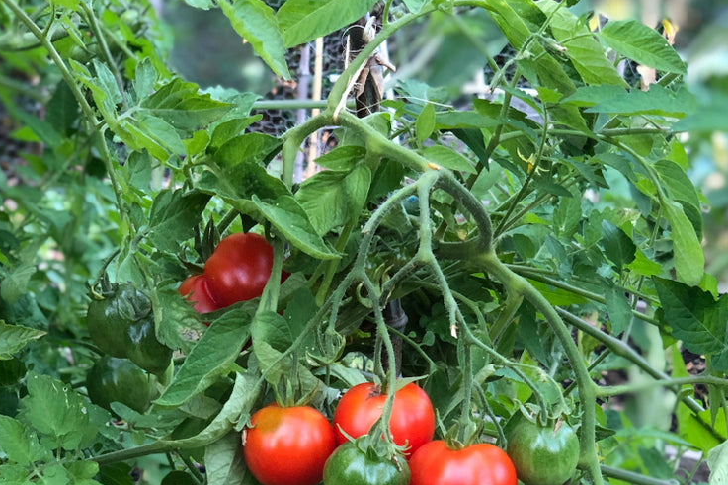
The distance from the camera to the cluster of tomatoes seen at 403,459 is 88.9 cm.
